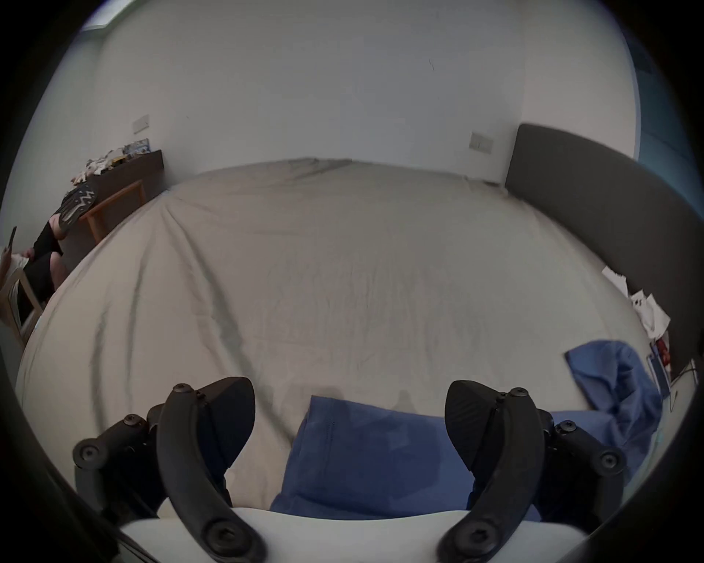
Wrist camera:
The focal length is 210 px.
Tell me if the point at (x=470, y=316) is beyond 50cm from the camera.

No.

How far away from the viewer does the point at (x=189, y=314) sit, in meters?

0.190

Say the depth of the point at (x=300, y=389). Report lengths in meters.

0.147

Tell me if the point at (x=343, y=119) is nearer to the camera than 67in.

Yes.

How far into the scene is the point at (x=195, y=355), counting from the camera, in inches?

6.1

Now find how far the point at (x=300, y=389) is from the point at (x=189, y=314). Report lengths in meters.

0.159

